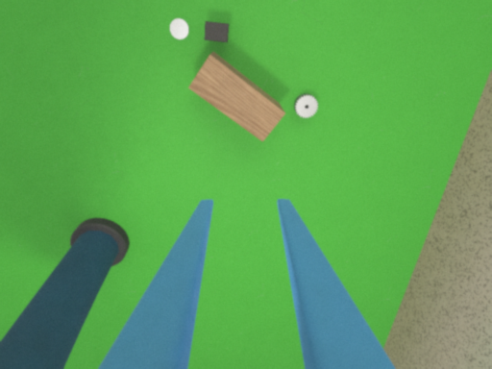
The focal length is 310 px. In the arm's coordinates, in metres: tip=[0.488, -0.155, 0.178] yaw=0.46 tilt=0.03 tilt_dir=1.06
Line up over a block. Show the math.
Block: at (236, 96)
Where the gripper would land: (239, 106)
Offset right in the picture ≈ -0.003 m
Offset up in the picture ≈ 0.013 m
Picture right, in the arm's axes = (cos(yaw), sin(yaw)) = (cos(0.46), sin(0.46)) = (0.896, 0.444)
Picture up, in the arm's axes = (-sin(yaw), cos(yaw)) = (-0.444, 0.896)
Move = offset right × picture right + offset up × picture up = -0.003 × (0.896, 0.444) + 0.013 × (-0.444, 0.896) = (-0.008, 0.010) m
Goal = tip + move = (0.488, -0.155) + (-0.008, 0.010) = (0.480, -0.145) m
Length of the move = √((-0.008)² + 0.010²) = 0.013 m
Already lined up (within 0.02 m)? 0.013 < 0.02, so yes
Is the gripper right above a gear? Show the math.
Gear: at (306, 105)
Where the gripper would land: (239, 106)
Offset right in the picture ≈ 0.095 m
Offset up in the picture ≈ -0.011 m
Picture right, in the arm's axes = (cos(yaw), sin(yaw)) = (cos(0.46), sin(0.46)) = (0.896, 0.444)
Picture up, in the arm's axes = (-sin(yaw), cos(yaw)) = (-0.444, 0.896)
Move = offset right × picture right + offset up × picture up = 0.095 × (0.896, 0.444) + (-0.011) × (-0.444, 0.896) = (0.090, 0.032) m
Goal = tip + move = (0.488, -0.155) + (0.090, 0.032) = (0.578, -0.123) m
Length of the move = √(0.090² + 0.032²) = 0.096 m
Lined up (within 0.02 m)? 0.096 ≥ 0.02, so no
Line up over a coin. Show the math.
Coin: at (179, 29)
Where the gripper would land: (239, 106)
Offset right in the picture ≈ -0.073 m
Offset up in the picture ≈ 0.085 m
Picture right, in the arm's axes = (cos(yaw), sin(yaw)) = (cos(0.46), sin(0.46)) = (0.896, 0.444)
Picture up, in the arm's axes = (-sin(yaw), cos(yaw)) = (-0.444, 0.896)
Move = offset right × picture right + offset up × picture up = -0.073 × (0.896, 0.444) + 0.085 × (-0.444, 0.896) = (-0.103, 0.044) m
Goal = tip + move = (0.488, -0.155) + (-0.103, 0.044) = (0.385, -0.111) m
Length of the move = √((-0.103)² + 0.044²) = 0.112 m
Already lined up (within 0.02 m)? 0.112 ≥ 0.02, so no
